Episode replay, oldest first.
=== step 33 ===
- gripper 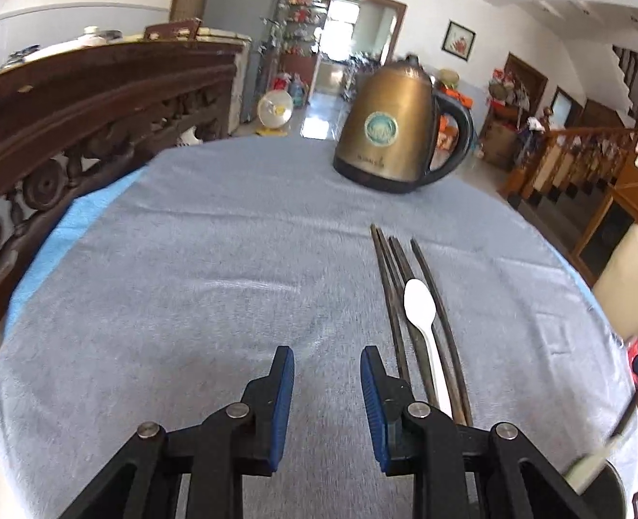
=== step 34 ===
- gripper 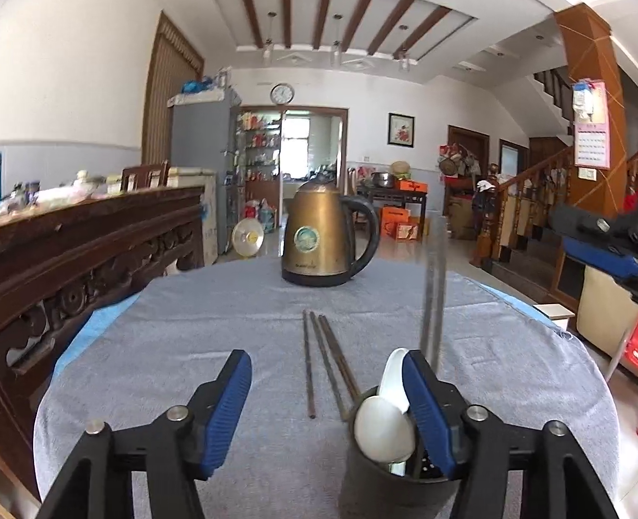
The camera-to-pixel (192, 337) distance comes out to 386 millimetres.
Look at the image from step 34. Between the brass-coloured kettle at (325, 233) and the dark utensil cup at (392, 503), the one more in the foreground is the dark utensil cup.
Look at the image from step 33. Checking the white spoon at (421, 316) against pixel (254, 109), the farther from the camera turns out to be pixel (254, 109).
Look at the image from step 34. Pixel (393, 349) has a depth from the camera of 387 millimetres.
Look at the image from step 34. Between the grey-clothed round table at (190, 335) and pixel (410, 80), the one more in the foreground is the grey-clothed round table at (190, 335).
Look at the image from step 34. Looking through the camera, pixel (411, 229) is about 4217 millimetres away.
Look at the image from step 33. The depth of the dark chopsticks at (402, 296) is 273 millimetres.
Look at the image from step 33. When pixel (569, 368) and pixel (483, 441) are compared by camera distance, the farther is pixel (569, 368).
